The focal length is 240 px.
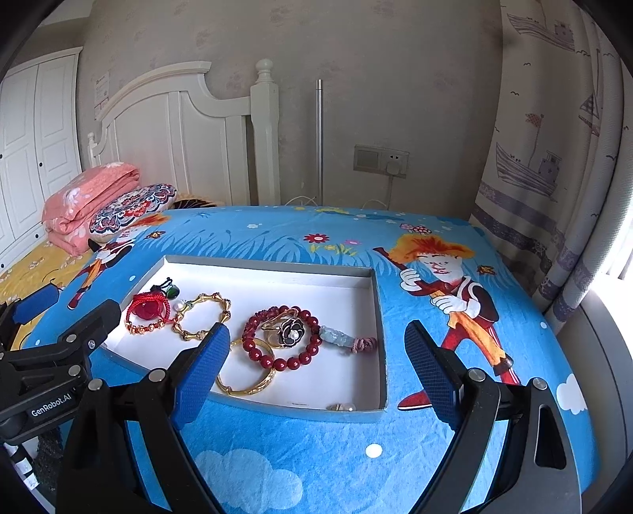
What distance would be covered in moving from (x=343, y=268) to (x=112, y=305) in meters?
0.238

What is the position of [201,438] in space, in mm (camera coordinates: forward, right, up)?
(143, -95, -145)

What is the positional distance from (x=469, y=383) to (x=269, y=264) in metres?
0.261

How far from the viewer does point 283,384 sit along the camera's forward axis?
0.194 m

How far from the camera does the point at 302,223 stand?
457 mm

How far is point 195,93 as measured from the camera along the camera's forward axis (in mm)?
703

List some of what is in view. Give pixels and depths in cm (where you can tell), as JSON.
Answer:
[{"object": "shallow white tray", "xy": [277, 273], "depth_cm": 29.9}, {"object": "pale blue pendant", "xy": [338, 338], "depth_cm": 21.8}, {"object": "red cord bracelet", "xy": [148, 310]}, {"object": "gold bamboo-link bracelet", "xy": [202, 316]}, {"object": "dark red bead bracelet", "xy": [277, 340]}, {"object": "plain gold bangle", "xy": [247, 382]}]

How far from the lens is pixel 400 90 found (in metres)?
0.592

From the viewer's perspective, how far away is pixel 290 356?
0.716ft

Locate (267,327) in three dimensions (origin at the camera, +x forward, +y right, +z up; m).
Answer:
(0.226, -0.049, -0.063)

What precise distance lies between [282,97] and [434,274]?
2.470 feet

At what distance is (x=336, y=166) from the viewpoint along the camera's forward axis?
31.05 inches

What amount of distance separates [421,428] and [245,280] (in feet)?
0.855

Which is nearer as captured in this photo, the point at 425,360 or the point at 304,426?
the point at 425,360

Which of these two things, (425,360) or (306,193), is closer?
(425,360)

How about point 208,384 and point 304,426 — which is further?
point 304,426

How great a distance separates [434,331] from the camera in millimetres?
243

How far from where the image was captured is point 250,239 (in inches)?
16.17
